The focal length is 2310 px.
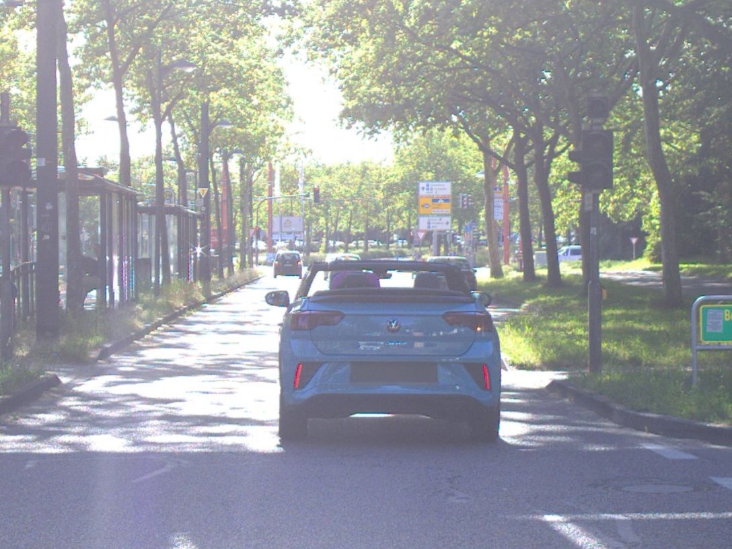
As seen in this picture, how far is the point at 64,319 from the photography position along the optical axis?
33.6 metres

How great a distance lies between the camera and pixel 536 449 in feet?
58.5

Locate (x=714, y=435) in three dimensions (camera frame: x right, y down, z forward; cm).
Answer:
(280, 129, 1869)

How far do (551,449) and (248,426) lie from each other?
324 centimetres

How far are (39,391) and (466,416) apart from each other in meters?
5.74

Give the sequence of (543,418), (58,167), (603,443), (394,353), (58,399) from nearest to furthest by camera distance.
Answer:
(394,353), (603,443), (543,418), (58,399), (58,167)

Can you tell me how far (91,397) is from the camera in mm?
23418

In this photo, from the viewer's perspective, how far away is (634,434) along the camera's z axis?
19213mm

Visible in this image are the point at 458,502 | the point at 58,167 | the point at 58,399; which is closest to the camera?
the point at 458,502

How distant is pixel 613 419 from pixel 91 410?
4798 millimetres

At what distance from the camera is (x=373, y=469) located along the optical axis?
15.9 meters

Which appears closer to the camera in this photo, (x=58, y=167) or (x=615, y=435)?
(x=615, y=435)

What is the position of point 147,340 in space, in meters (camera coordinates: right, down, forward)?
(-3.42, 1.03, 35.99)

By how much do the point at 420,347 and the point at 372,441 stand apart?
1.24 metres

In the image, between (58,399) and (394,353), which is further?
(58,399)

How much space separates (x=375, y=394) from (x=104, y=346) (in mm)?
14010

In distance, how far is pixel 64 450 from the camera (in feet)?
56.6

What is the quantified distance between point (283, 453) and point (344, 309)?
1173 millimetres

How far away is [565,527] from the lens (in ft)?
41.6

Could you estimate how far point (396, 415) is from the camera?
58.2 ft

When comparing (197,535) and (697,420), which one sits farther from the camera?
(697,420)

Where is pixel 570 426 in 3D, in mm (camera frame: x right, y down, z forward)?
(1798, 1331, 20400)

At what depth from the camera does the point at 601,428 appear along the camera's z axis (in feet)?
66.0
